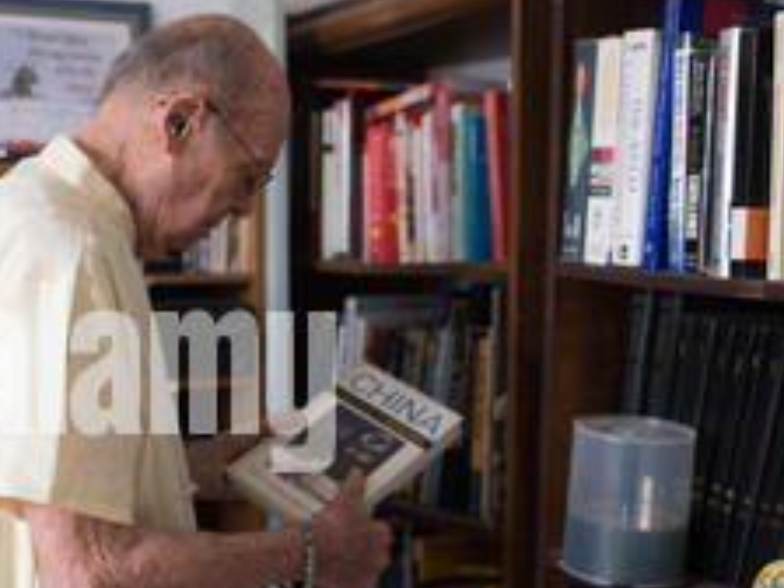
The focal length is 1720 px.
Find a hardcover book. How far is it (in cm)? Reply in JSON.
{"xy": [344, 446], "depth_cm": 170.1}
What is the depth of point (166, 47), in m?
1.513
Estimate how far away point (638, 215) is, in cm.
163.2
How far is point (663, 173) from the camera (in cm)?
160.5
